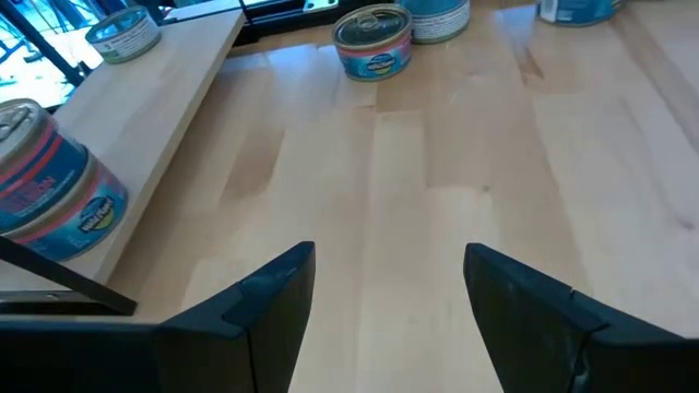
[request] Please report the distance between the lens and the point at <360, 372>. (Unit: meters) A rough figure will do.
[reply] 0.21 meters.
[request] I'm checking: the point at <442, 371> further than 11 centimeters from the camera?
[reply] Yes.
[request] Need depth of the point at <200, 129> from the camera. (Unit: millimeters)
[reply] 399 millimeters.
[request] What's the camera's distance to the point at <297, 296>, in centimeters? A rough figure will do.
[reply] 9 centimeters.
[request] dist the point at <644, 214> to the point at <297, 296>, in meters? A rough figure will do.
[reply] 0.25 meters.
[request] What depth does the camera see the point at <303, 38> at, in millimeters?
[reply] 470 millimeters.
